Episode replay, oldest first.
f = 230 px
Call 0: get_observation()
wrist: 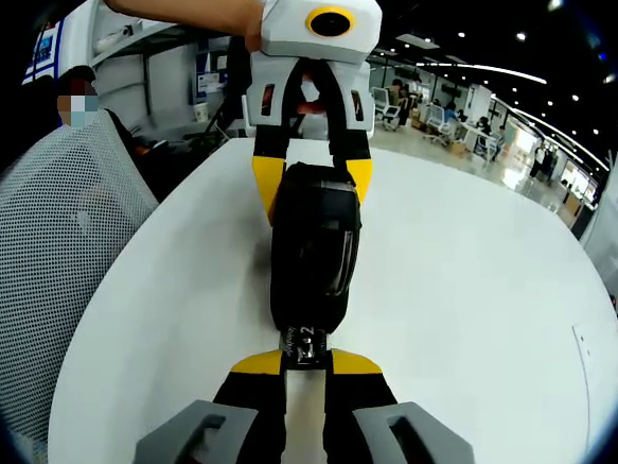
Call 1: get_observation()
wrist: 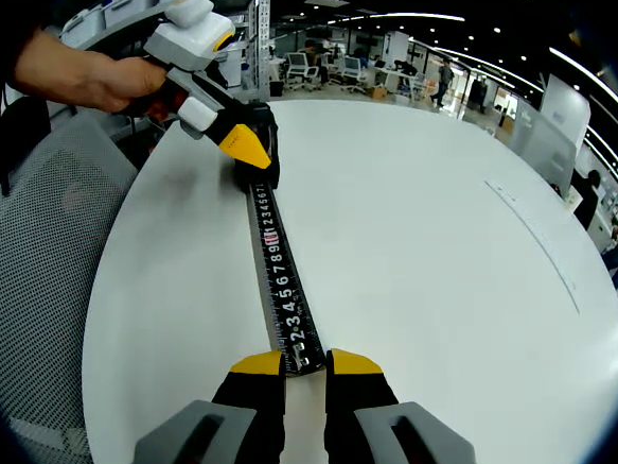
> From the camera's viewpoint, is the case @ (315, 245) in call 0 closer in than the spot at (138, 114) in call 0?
yes
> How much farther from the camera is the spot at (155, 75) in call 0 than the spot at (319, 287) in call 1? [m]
1.1
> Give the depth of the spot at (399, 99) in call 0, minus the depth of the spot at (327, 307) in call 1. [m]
3.4
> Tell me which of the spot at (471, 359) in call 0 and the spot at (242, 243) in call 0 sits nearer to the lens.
spot at (471, 359) in call 0
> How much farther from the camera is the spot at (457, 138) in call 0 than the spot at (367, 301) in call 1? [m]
3.2
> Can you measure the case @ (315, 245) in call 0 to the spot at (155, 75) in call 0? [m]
2.3
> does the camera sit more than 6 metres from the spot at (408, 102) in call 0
no
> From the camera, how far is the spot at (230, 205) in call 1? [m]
0.2
